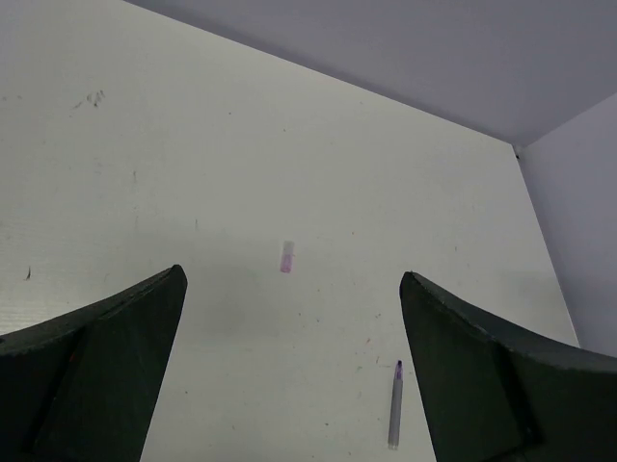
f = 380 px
the point at (x=315, y=217) observed depth	52.5 cm.
the point at (x=218, y=62) distance from lens	54.4 cm.
measured depth of the point at (x=610, y=294)	73.4 cm.
